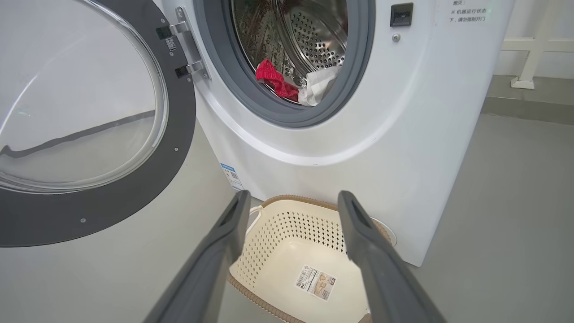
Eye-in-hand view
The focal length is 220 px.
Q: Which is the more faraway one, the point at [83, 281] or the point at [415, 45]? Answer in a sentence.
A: Looking at the point at [83, 281] and the point at [415, 45], the one further back is the point at [83, 281].
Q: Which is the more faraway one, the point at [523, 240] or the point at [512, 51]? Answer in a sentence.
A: Looking at the point at [523, 240] and the point at [512, 51], the one further back is the point at [512, 51].
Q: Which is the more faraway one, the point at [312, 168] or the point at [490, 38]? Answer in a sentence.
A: Looking at the point at [312, 168] and the point at [490, 38], the one further back is the point at [312, 168].
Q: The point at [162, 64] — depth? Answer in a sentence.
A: The distance from the camera to the point at [162, 64] is 0.407 m.
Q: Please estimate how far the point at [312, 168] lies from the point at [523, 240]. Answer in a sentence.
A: The estimated distance from the point at [523, 240] to the point at [312, 168] is 0.481 m.
